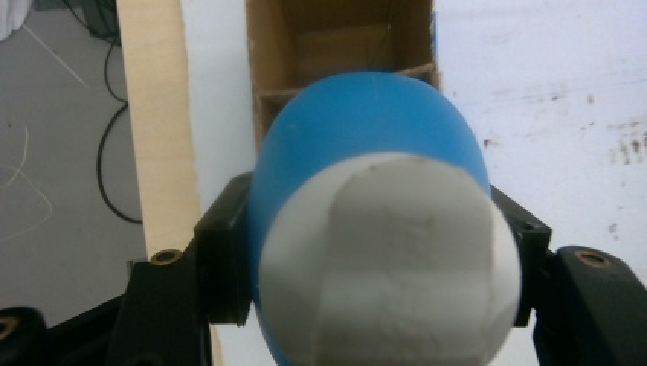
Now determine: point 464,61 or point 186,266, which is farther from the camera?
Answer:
Point 464,61
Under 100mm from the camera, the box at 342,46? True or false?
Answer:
False
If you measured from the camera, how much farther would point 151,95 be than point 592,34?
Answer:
75mm
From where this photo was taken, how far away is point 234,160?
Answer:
358mm
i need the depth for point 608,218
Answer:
315mm
